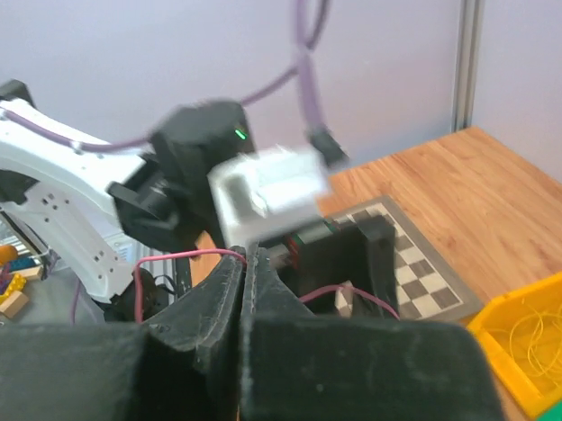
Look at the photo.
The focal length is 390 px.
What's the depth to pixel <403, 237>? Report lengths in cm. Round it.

68 cm.

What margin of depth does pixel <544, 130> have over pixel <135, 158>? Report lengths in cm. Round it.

39 cm.

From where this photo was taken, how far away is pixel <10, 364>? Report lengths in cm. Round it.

3 cm.

